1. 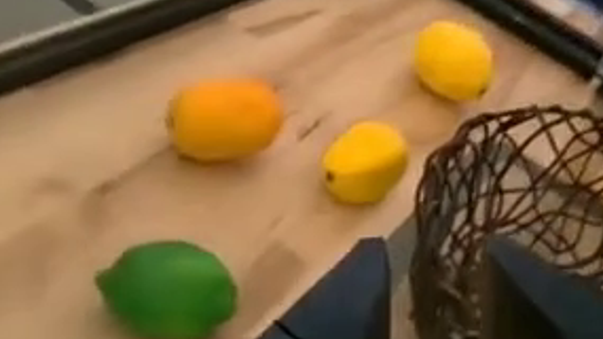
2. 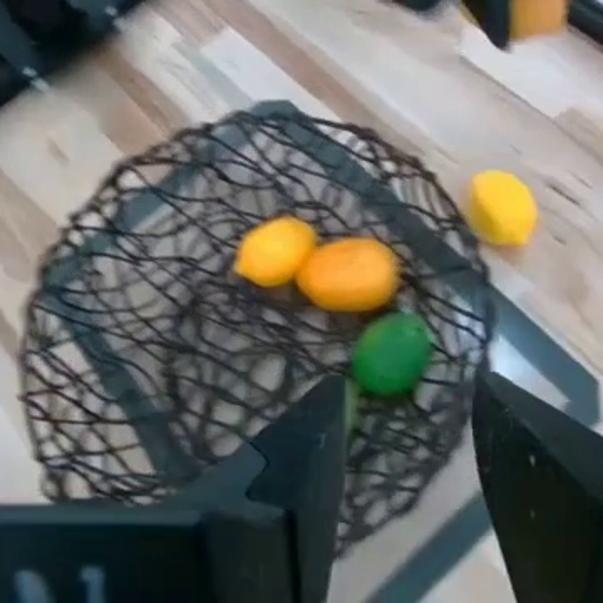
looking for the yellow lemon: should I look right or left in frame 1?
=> right
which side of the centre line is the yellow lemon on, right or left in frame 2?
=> right
